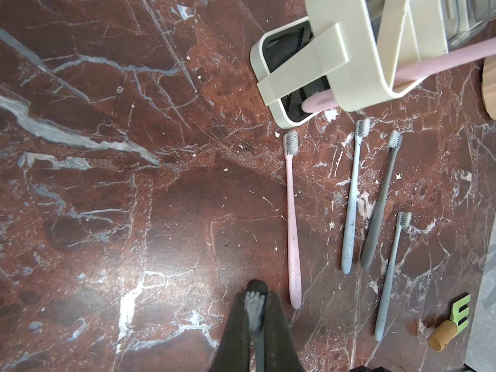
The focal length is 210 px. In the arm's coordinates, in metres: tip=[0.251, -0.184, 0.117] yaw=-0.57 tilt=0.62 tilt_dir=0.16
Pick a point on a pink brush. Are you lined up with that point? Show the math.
Pink brush: pixel (291, 137)
Where the gripper would land if it went straight down: (258, 302)
Offset right in the picture ≈ 0.086 m
Offset up in the picture ≈ 0.087 m
Picture right, in the arm's axes = (cos(yaw), sin(yaw)) = (cos(-0.57), sin(-0.57)) = (0.842, -0.540)
Picture up, in the arm's axes = (-sin(yaw), cos(yaw)) = (0.540, 0.842)
Move = offset right × picture right + offset up × picture up = 0.086 × (0.842, -0.540) + 0.087 × (0.540, 0.842) = (0.119, 0.027) m
Goal = tip + move = (0.251, -0.184) + (0.119, 0.027) = (0.370, -0.157) m
Distance to move = √(0.119² + 0.027²) = 0.122 m
Lined up (within 0.02 m)? 0.122 ≥ 0.02, so no
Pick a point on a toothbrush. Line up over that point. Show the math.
Toothbrush: pixel (363, 124)
Where the gripper would land if it went straight down: (258, 302)
Offset right in the picture ≈ 0.191 m
Offset up in the picture ≈ 0.107 m
Picture right, in the arm's axes = (cos(yaw), sin(yaw)) = (cos(-0.57), sin(-0.57)) = (0.842, -0.540)
Picture up, in the arm's axes = (-sin(yaw), cos(yaw)) = (0.540, 0.842)
Move = offset right × picture right + offset up × picture up = 0.191 × (0.842, -0.540) + 0.107 × (0.540, 0.842) = (0.219, -0.013) m
Goal = tip + move = (0.251, -0.184) + (0.219, -0.013) = (0.470, -0.197) m
Distance to move = √(0.219² + (-0.013)²) = 0.219 m
Lined up before the move (within 0.02 m)? 0.219 ≥ 0.02, so no
